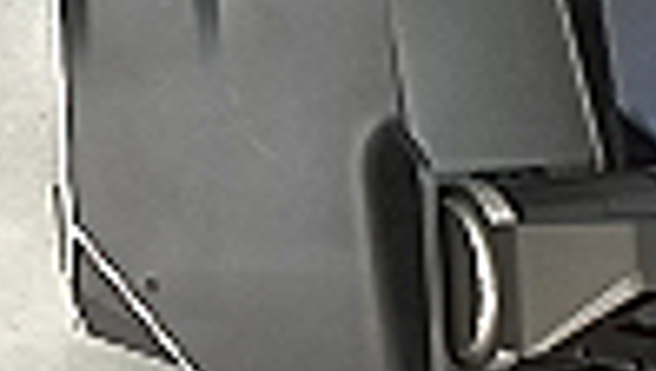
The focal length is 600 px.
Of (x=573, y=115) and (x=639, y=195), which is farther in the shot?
(x=573, y=115)

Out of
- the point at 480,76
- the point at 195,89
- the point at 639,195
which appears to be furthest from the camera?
the point at 480,76

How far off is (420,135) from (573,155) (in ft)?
0.463

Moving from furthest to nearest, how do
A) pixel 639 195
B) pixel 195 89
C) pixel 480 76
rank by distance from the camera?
pixel 480 76 → pixel 195 89 → pixel 639 195

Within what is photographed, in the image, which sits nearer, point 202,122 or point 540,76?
point 202,122

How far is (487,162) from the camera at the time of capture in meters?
0.483

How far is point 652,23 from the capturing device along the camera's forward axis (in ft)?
1.678

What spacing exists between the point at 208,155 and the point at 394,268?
0.145 m

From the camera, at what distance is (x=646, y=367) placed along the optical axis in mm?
264

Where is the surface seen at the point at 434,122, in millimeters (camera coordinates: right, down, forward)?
(85, -50, 479)

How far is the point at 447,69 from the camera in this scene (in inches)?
19.49

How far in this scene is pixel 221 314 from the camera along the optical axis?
1.284 ft

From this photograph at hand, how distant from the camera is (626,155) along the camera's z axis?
486mm

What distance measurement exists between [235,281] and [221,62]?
15.0 cm

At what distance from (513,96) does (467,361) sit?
0.798 feet

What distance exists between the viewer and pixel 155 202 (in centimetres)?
40.0

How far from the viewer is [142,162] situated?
40.4cm

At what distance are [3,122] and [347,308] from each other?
0.481m

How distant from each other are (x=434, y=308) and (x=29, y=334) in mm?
487

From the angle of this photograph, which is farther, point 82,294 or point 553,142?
point 553,142

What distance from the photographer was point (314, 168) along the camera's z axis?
42.0 cm

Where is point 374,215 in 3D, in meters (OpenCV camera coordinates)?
(0.032, 0.021, 0.414)

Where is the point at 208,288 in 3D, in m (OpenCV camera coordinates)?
(-0.076, 0.067, 0.393)
